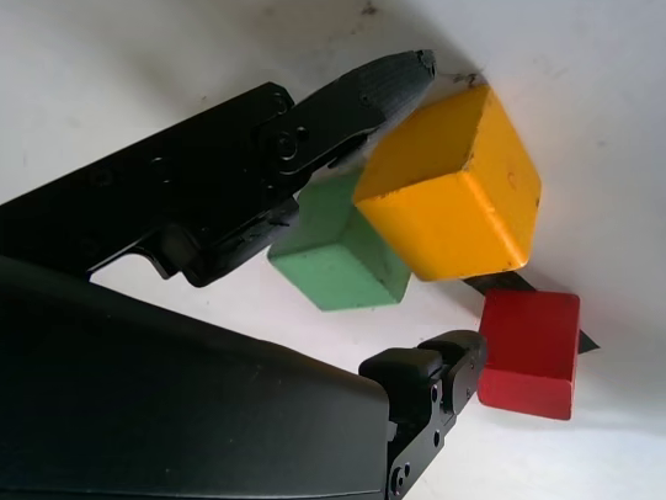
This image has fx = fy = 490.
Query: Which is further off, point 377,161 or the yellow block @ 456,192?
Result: point 377,161
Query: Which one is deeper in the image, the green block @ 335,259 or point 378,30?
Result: the green block @ 335,259
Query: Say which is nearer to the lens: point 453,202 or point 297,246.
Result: point 453,202
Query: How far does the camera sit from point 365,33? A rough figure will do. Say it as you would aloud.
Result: eighteen centimetres
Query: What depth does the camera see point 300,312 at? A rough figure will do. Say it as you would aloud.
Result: thirty-six centimetres
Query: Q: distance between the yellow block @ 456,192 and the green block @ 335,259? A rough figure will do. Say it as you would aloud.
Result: seven centimetres
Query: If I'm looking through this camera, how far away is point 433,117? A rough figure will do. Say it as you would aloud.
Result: eighteen centimetres
